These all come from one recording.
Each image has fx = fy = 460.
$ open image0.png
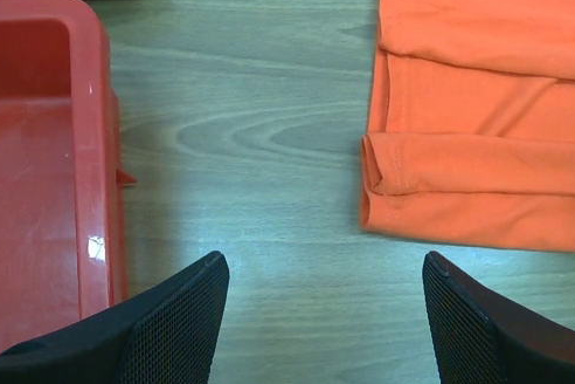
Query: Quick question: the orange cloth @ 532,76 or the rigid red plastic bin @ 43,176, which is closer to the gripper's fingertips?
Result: the rigid red plastic bin
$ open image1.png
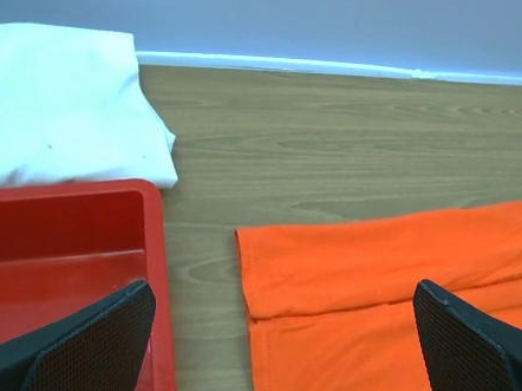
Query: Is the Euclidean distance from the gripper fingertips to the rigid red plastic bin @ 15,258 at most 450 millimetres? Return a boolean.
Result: true
